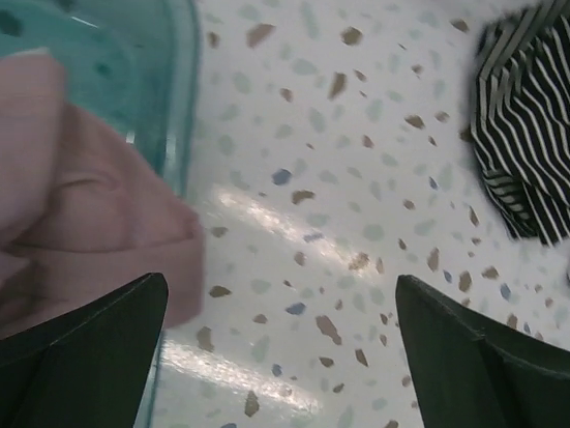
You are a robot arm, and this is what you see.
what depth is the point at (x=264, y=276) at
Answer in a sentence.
Relative to the camera, the point at (x=264, y=276) sits at a depth of 308mm.
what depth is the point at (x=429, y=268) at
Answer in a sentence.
Relative to the camera, the point at (x=429, y=268) sits at a depth of 350mm.
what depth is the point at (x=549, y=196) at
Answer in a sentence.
Relative to the camera, the point at (x=549, y=196) sits at a depth of 339mm.
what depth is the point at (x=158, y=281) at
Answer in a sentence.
Relative to the camera, the point at (x=158, y=281) sits at a depth of 142mm.
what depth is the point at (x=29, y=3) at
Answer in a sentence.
Relative to the camera, the point at (x=29, y=3) sits at a depth of 269mm.
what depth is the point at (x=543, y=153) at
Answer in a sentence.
Relative to the camera, the point at (x=543, y=153) sits at a depth of 326mm.
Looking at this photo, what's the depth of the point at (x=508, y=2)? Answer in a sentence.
Relative to the camera, the point at (x=508, y=2) sits at a depth of 384mm.
